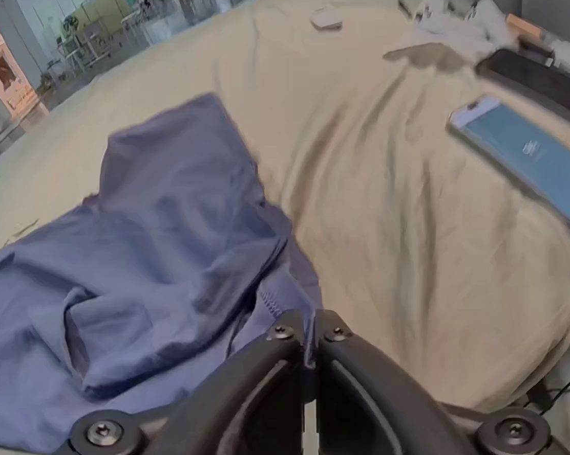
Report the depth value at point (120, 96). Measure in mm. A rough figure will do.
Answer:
541 millimeters
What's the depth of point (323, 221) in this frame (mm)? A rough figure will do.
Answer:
208 millimeters
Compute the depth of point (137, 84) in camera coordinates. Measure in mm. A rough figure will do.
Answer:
549 millimeters
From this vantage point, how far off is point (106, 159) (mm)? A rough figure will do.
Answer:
321 millimeters
